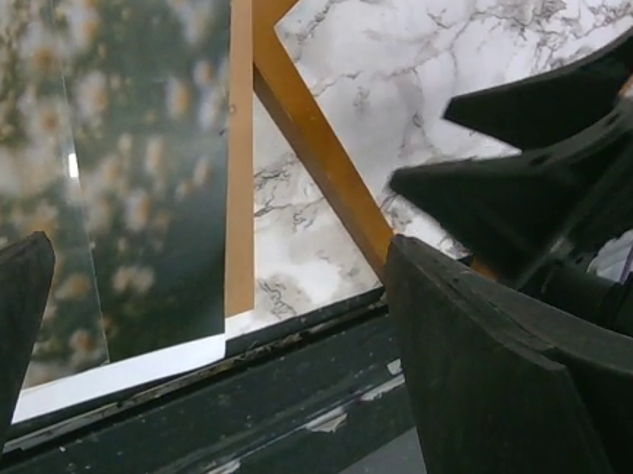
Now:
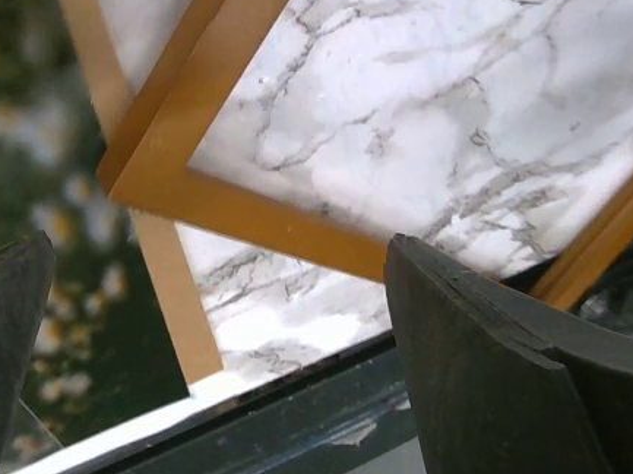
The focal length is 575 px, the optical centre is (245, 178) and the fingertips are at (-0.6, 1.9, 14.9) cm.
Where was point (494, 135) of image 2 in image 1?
[426, 121]
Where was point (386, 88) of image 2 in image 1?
[367, 56]
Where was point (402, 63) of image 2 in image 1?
[376, 41]
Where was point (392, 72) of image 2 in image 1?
[370, 45]
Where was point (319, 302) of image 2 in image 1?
[314, 241]
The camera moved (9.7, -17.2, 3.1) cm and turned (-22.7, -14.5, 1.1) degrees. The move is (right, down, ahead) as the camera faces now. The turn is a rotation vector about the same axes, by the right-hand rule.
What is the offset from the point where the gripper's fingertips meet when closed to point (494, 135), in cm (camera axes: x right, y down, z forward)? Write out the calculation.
Same point in image 1: (426, 121)
Lens distortion: small
Without the rotation = (426, 121) rotated by (22.7, 14.5, -1.1) degrees = (644, -167)
Parallax in y = -167 - 135 = -302 px
Pixels from centre = -167 - 178 = -345 px
Depth = (focal length · move down - pixels from centre · move ahead) / parallax = (575 · (-17.2) - (-345) · 3.1) / (-302) = (-9890 - (-1069.5)) / (-302) = -8820.5 / (-302) = 29.2 cm
Right of the camera ≈ 12.8 cm
Down from the camera ≈ -2.2 cm
From the fingertips = (right, down, depth) - fingertips = (12.8, -2.2, 29.2) - (-0.6, 1.9, 14.9) = (13.4, -4.1, 14.3) cm
Between the fingers? no
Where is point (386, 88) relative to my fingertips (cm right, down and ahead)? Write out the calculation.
Same point in image 1: (367, 56)
Lens distortion: small
Without the rotation = (367, 56) rotated by (22.7, 14.5, -1.1) degrees = (572, -257)
Parallax in y = -257 - 88 = -345 px
Pixels from centre = -257 - 178 = -435 px
Depth = (focal length · move down - pixels from centre · move ahead) / parallax = (575 · (-17.2) - (-435) · 3.1) / (-345) = (-9890 - (-1348.5)) / (-345) = -8541.5 / (-345) = 24.8 cm
Right of the camera = (x - centre x) · depth / focal length = (386 - 245) · 24.8 / 575 = 6.1 cm
Down from the camera = (y - centre y) · depth / focal length = (88 - 178) · 24.8 / 575 = -3.9 cm
From the fingertips = (right, down, depth) - fingertips = (6.1, -3.9, 24.8) - (-0.6, 1.9, 14.9) = (6.7, -5.8, 9.9) cm
Between the fingers? no
